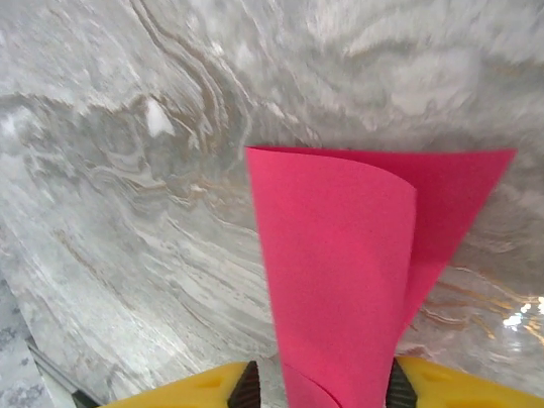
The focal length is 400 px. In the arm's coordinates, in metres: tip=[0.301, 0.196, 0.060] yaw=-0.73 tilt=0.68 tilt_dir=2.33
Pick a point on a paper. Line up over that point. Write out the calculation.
Paper: pixel (362, 228)
Spot straight below the gripper: (406, 300)
Offset right in the image ≈ -0.015 m
Offset up in the image ≈ 0.021 m
Image right, in the arm's axes = (cos(yaw), sin(yaw)) = (cos(-0.73), sin(-0.73)) = (0.745, -0.667)
Image up, in the arm's axes = (-sin(yaw), cos(yaw)) = (0.667, 0.745)
Move = offset right × image right + offset up × image up = -0.015 × (0.745, -0.667) + 0.021 × (0.667, 0.745) = (0.003, 0.026) m
Goal = tip + move = (0.301, 0.196) + (0.003, 0.026) = (0.304, 0.222) m
Distance to move = √(0.003² + 0.026²) = 0.026 m
Lined up to begin with (within 0.02 m)? 0.026 ≥ 0.02, so no
